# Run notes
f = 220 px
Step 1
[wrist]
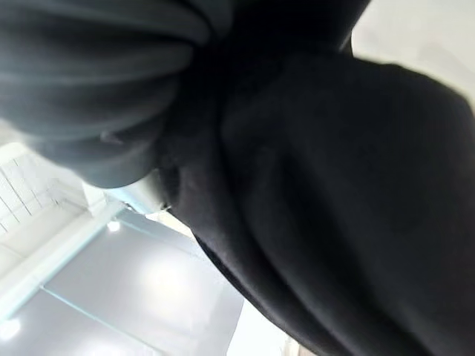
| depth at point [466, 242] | 0.052 meters. |
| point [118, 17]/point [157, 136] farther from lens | Point [157, 136]. |
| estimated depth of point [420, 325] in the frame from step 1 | 0.057 meters. |
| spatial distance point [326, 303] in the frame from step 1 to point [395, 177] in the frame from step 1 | 0.039 meters. |
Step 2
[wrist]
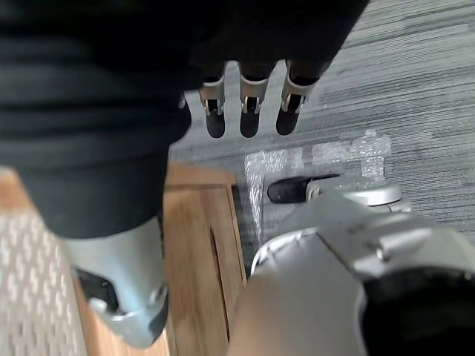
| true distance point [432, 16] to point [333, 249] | 0.778 meters. |
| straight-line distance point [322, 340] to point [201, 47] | 0.099 meters. |
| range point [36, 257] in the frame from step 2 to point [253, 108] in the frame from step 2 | 0.242 meters. |
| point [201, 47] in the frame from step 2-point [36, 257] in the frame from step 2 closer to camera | Point [201, 47] in the frame from step 2. |
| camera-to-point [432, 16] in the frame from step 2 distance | 0.544 meters. |
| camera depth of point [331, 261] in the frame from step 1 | 0.063 meters. |
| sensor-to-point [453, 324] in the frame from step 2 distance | 0.094 meters. |
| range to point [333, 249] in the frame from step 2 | 0.109 meters. |
